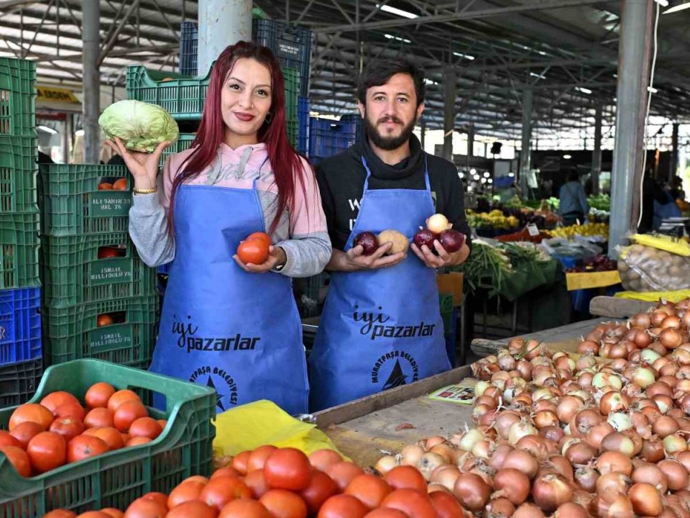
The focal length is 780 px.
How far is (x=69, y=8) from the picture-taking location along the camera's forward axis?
1457 centimetres

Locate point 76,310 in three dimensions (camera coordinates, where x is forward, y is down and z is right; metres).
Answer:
(3.02, 0.20, -1.05)

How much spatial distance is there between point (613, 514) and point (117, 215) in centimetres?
221

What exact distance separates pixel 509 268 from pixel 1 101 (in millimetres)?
5988

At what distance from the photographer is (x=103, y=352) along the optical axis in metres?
3.15

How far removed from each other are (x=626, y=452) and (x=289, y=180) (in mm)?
1498

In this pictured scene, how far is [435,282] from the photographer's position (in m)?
3.43

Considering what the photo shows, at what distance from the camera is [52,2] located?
14.5 metres

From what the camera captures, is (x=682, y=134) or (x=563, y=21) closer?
(x=563, y=21)

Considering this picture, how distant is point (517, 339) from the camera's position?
10.9ft

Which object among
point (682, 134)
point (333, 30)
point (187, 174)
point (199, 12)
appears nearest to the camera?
point (187, 174)

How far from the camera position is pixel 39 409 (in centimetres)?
173

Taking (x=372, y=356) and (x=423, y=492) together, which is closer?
(x=423, y=492)

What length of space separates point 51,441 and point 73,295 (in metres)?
1.53

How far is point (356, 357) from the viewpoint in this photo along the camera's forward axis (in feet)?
10.6

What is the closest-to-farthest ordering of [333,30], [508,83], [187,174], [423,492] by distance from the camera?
[423,492], [187,174], [333,30], [508,83]

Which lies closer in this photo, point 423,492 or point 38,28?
point 423,492

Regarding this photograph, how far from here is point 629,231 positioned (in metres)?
5.93

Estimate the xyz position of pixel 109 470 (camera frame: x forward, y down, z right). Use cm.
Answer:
(153, 42, -47)

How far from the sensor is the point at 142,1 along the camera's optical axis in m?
15.1

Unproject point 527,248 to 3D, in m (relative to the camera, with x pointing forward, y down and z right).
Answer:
(8.80, -0.12, 2.06)

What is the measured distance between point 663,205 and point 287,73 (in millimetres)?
9343

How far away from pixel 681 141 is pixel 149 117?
47.5 meters
